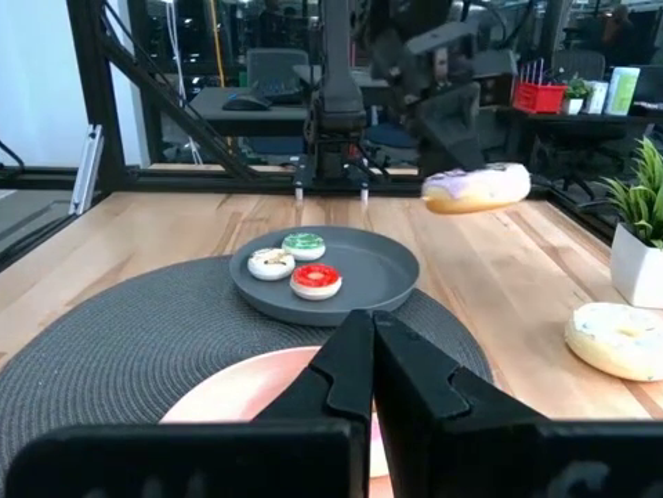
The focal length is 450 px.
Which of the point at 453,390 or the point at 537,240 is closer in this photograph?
the point at 453,390

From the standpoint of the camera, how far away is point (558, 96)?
2173 millimetres

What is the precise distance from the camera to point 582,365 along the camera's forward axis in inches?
14.34

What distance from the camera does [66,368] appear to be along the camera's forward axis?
0.341 metres

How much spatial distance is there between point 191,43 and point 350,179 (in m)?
2.974

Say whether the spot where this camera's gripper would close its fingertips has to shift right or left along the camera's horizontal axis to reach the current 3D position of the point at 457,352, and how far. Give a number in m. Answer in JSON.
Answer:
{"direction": "right", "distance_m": 0.094}

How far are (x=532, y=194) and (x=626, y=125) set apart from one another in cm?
197.6

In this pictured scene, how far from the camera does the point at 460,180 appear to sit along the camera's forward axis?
0.368 m

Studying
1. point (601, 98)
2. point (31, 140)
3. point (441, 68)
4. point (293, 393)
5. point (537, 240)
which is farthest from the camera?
point (31, 140)

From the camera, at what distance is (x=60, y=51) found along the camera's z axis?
2896 millimetres

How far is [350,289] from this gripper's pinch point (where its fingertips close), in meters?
0.344

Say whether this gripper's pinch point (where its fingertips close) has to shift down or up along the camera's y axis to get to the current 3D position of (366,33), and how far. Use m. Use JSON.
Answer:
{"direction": "up", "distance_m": 0.242}

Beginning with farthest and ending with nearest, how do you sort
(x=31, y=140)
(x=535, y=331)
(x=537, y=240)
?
(x=31, y=140) > (x=537, y=240) > (x=535, y=331)

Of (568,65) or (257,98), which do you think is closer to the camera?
(257,98)

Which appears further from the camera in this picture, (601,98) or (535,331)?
(601,98)

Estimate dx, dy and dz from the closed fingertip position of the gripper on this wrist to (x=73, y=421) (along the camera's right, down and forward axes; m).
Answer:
(-0.183, 0.096, 0.188)

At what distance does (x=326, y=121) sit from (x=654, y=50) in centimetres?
374.9

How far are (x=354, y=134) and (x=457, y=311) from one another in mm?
382

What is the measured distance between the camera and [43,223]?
0.612 m

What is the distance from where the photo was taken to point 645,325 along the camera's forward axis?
14.50 inches

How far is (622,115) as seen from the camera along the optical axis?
2.234m

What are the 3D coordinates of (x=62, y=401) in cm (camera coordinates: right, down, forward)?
(-18.8, 10.7, 31.2)

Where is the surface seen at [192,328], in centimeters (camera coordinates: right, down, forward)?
(-12.1, 6.9, 39.1)

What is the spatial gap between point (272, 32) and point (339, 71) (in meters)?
2.826

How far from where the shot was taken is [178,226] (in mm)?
607

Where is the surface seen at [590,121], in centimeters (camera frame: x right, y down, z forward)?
(127.7, -63.1, 220.6)

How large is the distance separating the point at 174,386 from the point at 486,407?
1.012ft
